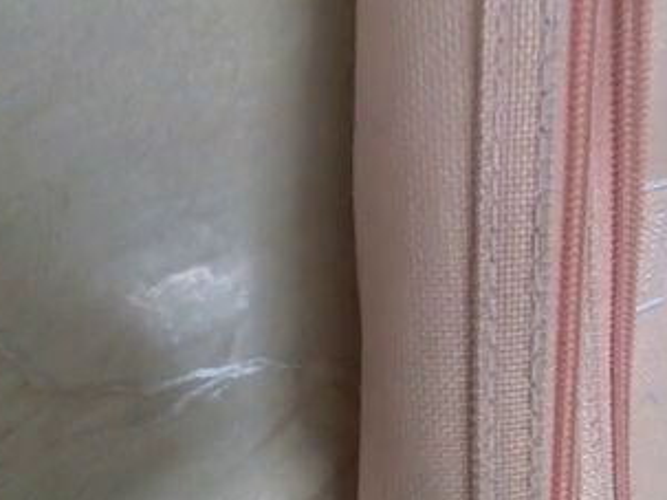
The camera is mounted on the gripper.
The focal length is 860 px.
Q: Is the spot at (38, 439) less than 140 mm away from where the picture was taken?
A: yes
Q: the camera and the pencil case seen at (491, 285) more than 54 mm apart?
A: yes
Q: Depth reading at the spot at (527, 353)? No need to be exact.
A: about 120 mm
